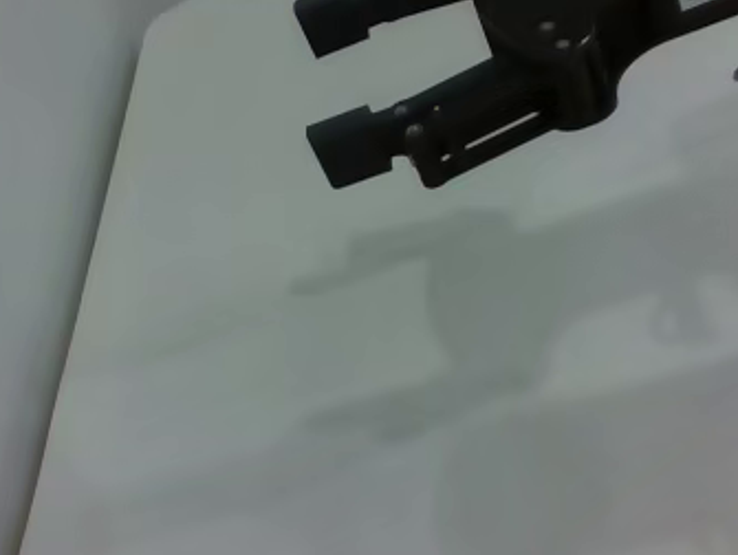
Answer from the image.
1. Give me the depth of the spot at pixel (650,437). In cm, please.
The camera is separated from the spot at pixel (650,437) by 41 cm.
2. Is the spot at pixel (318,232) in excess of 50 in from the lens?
no
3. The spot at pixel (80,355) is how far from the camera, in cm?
From the lens, the spot at pixel (80,355) is about 52 cm away.
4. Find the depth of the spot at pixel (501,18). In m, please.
Along the camera's viewing axis, the spot at pixel (501,18) is 0.34 m out.
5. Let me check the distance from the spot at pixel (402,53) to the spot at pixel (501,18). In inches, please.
The direct distance between the spot at pixel (402,53) and the spot at pixel (501,18) works out to 10 in.
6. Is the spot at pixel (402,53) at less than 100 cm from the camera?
yes
